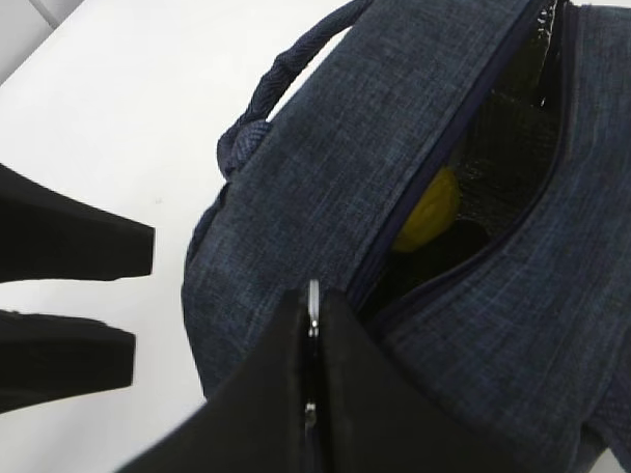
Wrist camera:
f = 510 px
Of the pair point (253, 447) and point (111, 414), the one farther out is point (111, 414).
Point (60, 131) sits 0.582m from the camera.
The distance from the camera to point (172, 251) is 0.432m.
